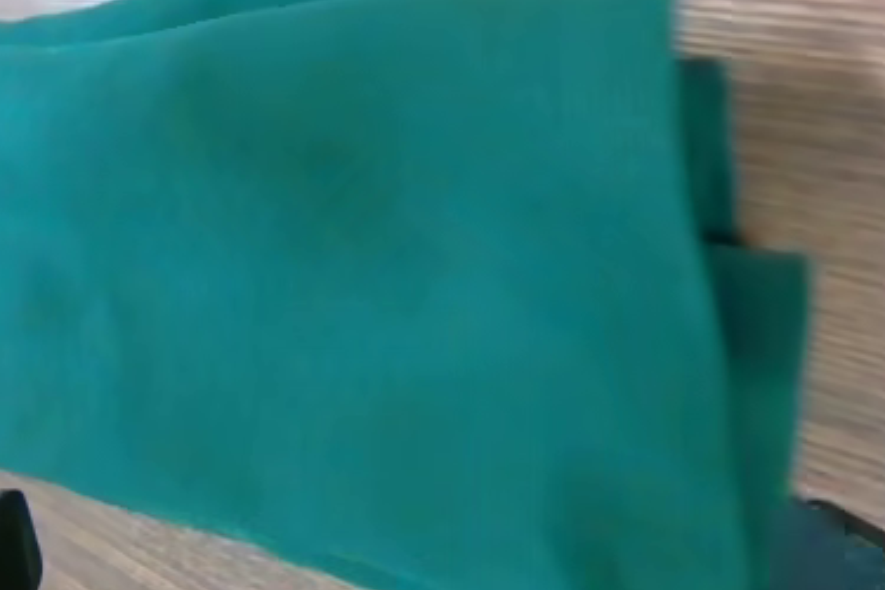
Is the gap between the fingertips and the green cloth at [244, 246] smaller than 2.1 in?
no
